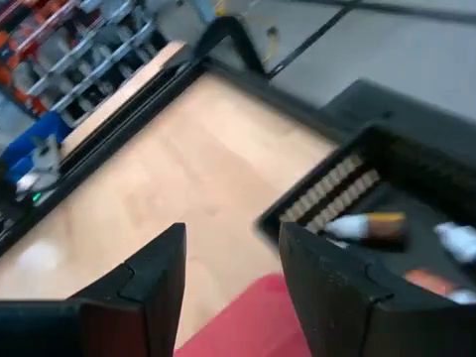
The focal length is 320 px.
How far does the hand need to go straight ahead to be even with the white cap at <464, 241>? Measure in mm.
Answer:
63
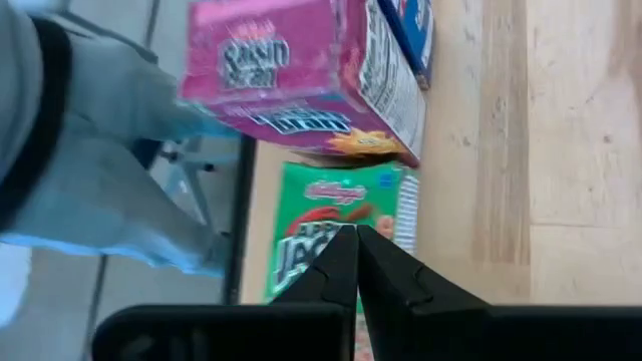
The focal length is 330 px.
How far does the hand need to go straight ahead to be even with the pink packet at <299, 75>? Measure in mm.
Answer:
13
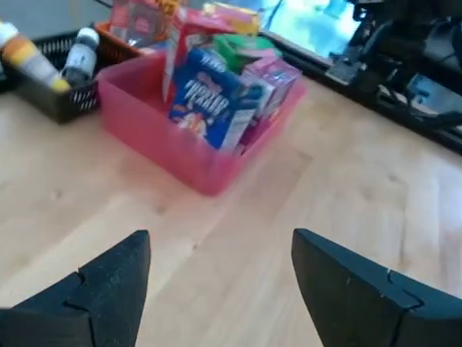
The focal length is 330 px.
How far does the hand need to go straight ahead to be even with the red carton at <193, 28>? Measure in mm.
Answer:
327
